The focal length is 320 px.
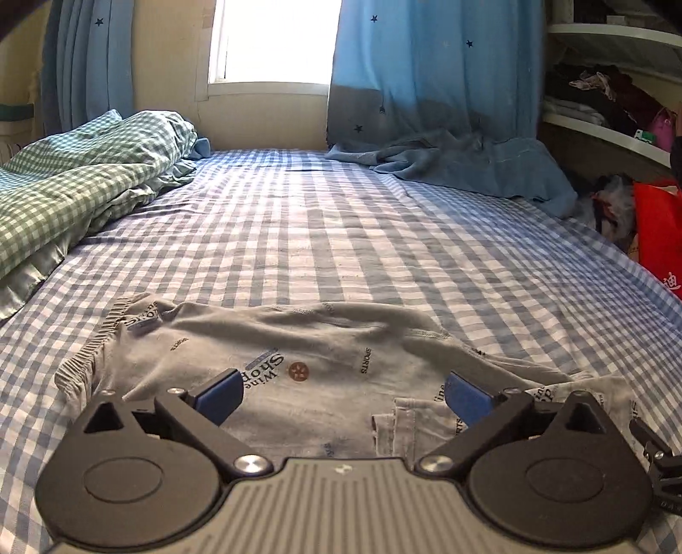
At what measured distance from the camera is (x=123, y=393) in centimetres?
19.2

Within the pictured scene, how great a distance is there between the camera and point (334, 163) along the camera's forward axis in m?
0.979

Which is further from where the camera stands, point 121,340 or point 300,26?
point 300,26

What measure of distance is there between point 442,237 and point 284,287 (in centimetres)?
32.5

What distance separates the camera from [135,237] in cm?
43.9

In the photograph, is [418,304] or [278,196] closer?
[418,304]

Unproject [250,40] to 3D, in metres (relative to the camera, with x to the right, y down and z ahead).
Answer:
(-0.381, -1.036, 0.933)

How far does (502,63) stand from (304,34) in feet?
2.858

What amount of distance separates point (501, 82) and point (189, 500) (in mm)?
1600

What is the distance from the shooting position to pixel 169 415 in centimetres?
7.4

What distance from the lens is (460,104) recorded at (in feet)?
3.703

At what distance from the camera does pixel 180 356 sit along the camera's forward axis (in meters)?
0.228

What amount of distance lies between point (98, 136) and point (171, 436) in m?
0.904

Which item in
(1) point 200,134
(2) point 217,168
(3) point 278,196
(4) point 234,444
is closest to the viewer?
(4) point 234,444

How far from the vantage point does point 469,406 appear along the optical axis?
10.7 cm

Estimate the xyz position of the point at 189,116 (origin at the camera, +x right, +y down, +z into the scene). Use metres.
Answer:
(-0.616, -0.712, 1.004)

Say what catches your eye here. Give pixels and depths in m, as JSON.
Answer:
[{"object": "blue checked bed sheet", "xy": [341, 238], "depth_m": 0.491}, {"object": "green checked quilt", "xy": [85, 191], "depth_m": 0.388}, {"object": "star curtain", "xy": [426, 68], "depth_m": 1.041}]

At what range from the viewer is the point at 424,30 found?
93.7 centimetres
